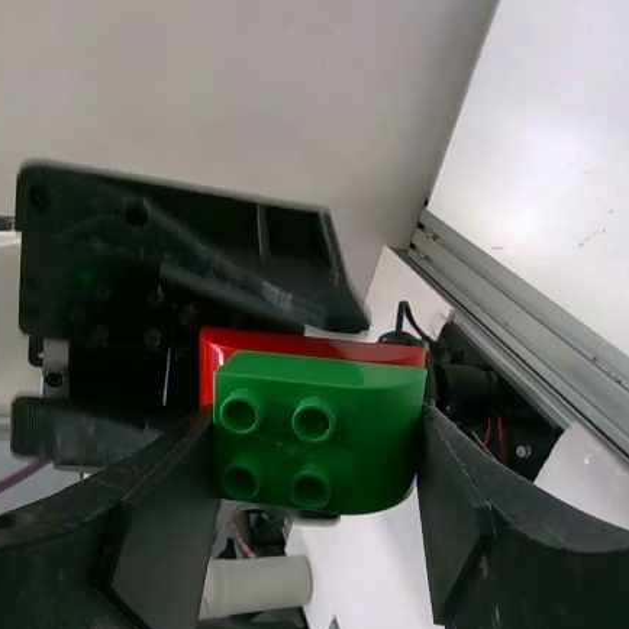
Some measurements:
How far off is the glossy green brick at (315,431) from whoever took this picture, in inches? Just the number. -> 4.9
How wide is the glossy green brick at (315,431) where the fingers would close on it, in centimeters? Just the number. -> 4.6
